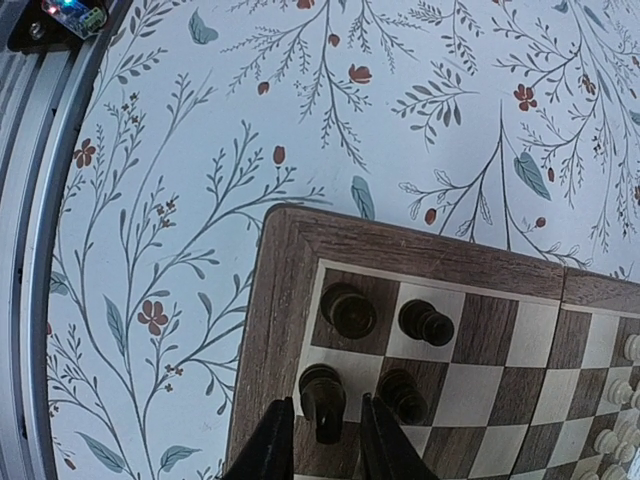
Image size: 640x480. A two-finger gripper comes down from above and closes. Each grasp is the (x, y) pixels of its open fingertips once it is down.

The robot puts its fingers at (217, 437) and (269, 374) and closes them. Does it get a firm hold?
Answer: No

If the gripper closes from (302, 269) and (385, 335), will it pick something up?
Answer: Yes

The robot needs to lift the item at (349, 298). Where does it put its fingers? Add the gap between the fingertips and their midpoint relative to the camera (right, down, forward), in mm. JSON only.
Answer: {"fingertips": [[308, 340], [377, 271]], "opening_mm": 35, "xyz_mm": [8, 24, 120]}

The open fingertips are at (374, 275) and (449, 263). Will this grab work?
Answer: No

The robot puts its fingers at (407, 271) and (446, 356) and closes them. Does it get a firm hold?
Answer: Yes

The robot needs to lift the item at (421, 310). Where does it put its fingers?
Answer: [[386, 330], [452, 312]]

